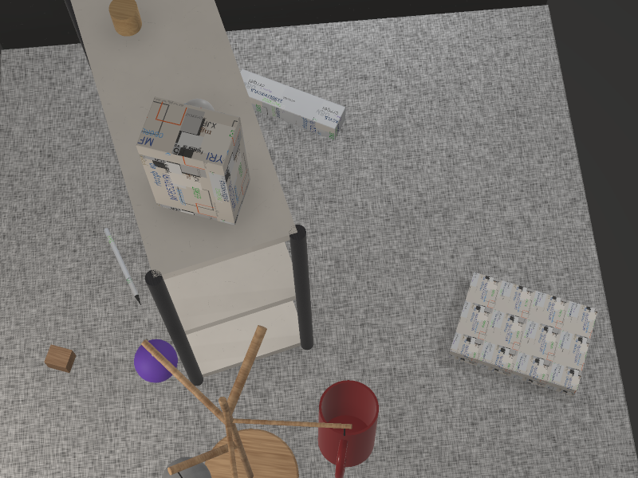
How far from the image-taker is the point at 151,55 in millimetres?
1442

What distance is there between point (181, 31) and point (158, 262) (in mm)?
320

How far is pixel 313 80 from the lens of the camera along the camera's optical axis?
1.930 meters

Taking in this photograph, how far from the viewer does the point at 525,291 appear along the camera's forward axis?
68.57 inches

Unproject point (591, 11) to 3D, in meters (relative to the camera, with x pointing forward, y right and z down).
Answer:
(2.744, 0.660, -0.551)

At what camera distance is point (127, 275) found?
179.0 cm

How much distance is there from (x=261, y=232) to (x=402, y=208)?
1.747ft

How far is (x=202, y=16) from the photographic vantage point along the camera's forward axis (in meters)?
1.464

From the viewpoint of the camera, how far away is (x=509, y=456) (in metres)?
1.677

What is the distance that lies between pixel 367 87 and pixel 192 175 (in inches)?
28.97

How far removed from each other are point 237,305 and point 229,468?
280 mm

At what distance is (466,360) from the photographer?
172.3cm

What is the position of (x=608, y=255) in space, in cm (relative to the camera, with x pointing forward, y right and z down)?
(249.8, 63.9, 3.6)

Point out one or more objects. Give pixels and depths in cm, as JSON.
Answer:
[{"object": "box", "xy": [194, 159], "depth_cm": 120.8}, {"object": "ball", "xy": [151, 364], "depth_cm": 144.9}]

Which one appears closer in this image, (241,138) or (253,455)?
(241,138)

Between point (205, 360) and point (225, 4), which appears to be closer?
point (205, 360)

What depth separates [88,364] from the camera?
1.742 m

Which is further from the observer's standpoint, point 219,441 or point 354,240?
point 354,240
